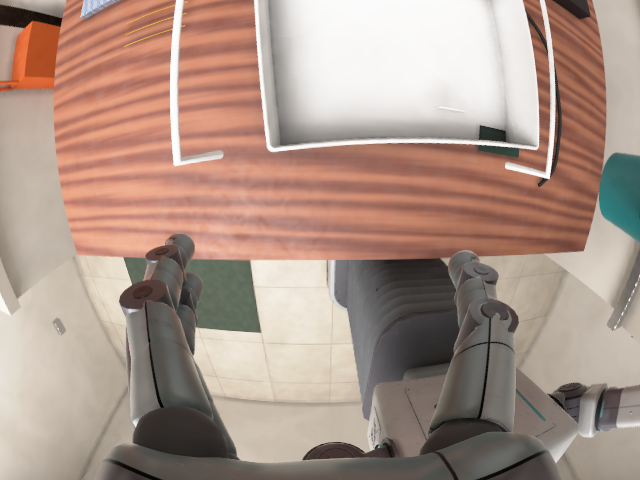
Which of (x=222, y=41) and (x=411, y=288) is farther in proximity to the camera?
(x=411, y=288)

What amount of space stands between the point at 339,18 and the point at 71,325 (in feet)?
7.71

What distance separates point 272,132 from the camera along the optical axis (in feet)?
1.19

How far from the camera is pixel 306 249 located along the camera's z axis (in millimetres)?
529

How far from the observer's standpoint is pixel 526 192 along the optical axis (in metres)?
0.48

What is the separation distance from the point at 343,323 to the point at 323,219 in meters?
1.18

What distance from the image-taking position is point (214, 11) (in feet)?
1.10

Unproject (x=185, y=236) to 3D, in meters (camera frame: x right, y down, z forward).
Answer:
(-0.067, -0.002, 0.118)

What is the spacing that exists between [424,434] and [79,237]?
920mm

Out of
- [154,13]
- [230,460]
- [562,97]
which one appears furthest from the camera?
[562,97]

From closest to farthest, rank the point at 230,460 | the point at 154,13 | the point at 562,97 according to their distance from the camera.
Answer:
the point at 230,460
the point at 154,13
the point at 562,97

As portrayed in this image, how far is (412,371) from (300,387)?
1554mm

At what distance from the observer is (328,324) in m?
1.54

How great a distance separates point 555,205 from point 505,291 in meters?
1.29

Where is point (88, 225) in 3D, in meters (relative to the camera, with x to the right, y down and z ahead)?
(-0.617, -0.039, 0.499)

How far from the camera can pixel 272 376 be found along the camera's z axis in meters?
1.75

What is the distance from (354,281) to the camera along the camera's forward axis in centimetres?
90.2

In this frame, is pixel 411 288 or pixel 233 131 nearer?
pixel 233 131

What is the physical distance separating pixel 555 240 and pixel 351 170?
63.3 centimetres

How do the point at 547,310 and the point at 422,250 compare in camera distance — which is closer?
the point at 422,250

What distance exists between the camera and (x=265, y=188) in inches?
18.89

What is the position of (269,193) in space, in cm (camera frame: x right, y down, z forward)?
(-9.6, -8.9, 48.4)

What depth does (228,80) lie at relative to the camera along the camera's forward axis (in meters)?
0.40
